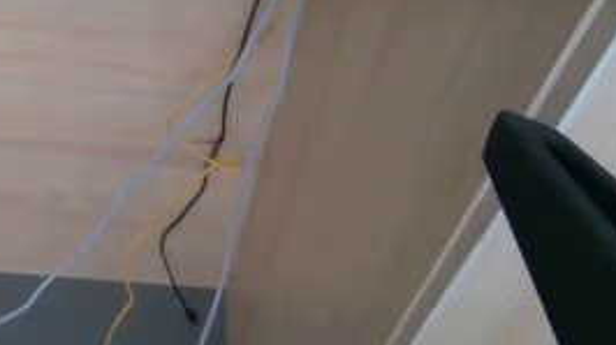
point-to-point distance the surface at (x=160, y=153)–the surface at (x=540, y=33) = 721 millimeters.
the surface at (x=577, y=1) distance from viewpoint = 388 millimeters.
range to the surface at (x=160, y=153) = 1064 millimeters.
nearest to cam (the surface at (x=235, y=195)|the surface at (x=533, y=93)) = The surface at (x=533, y=93).
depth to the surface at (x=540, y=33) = 419 millimeters.
